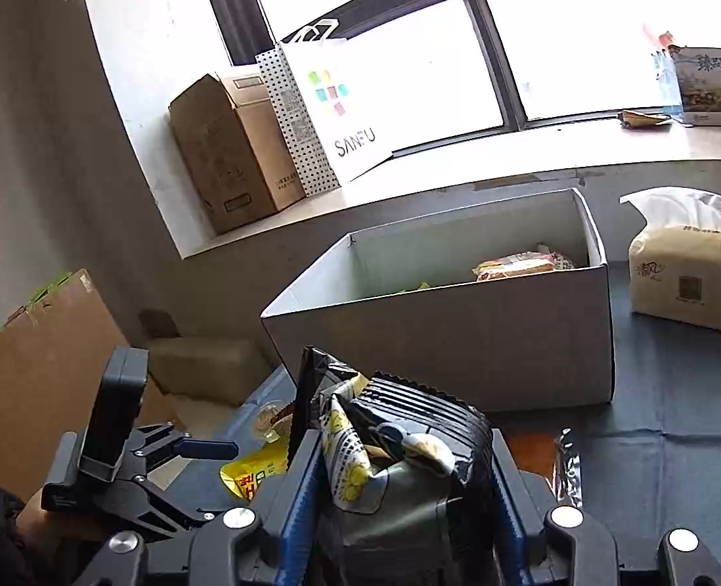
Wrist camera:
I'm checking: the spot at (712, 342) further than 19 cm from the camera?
yes
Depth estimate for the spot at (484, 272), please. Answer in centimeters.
That's 36 cm.
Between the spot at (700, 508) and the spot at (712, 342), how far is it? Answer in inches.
My estimate is 7 in.
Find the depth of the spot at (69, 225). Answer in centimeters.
120 cm.
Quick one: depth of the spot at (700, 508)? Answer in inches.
It's roughly 6 in from the lens.
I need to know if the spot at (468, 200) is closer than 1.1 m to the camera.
yes
